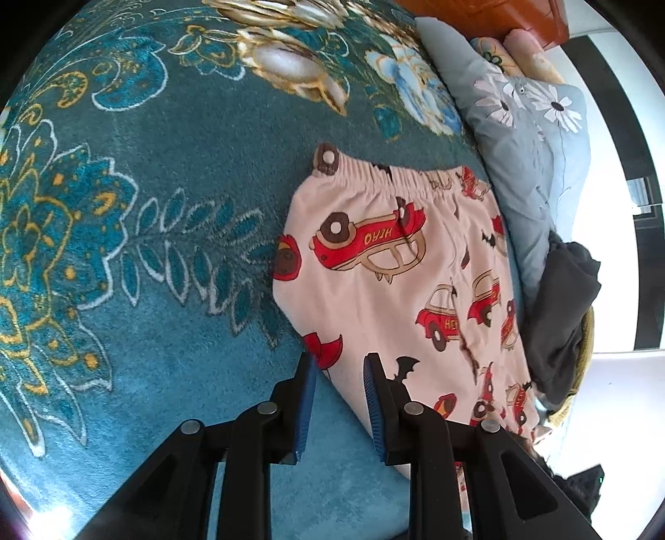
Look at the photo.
Q: How far are pixel [357, 125] and the teal floral blanket at [166, 187] from each other? If something is missing from the image, reply "N/A".
A: 0.159 meters
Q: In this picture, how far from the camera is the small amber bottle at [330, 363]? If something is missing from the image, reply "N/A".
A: N/A
Q: Are the camera and pixel [136, 353] less than 0.2 meters apart?
A: Yes
Q: Give me the range from the camera to pixel [323, 121].
A: 0.164 meters
